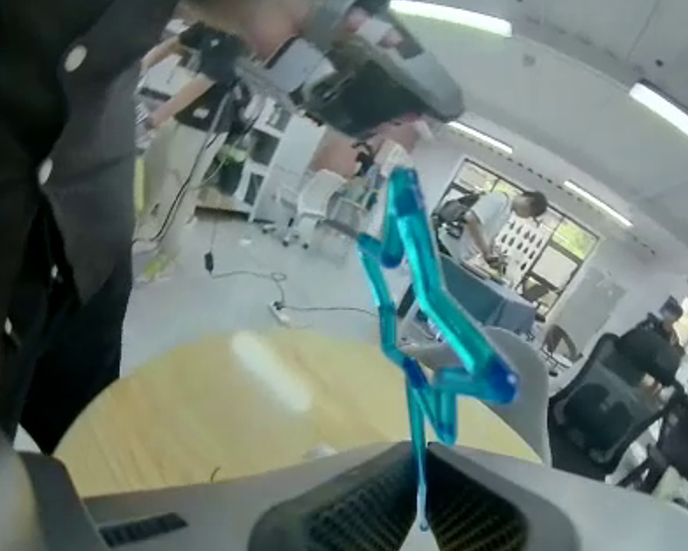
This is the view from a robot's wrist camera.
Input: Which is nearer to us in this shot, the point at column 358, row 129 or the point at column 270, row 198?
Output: point at column 358, row 129
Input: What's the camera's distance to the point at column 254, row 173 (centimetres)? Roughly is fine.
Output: 316
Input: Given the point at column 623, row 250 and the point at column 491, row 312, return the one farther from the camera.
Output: point at column 623, row 250
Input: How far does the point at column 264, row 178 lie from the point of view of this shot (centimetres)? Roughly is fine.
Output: 315
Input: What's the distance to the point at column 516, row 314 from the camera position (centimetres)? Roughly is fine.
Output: 148
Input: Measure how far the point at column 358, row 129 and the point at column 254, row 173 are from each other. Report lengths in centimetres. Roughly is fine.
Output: 330
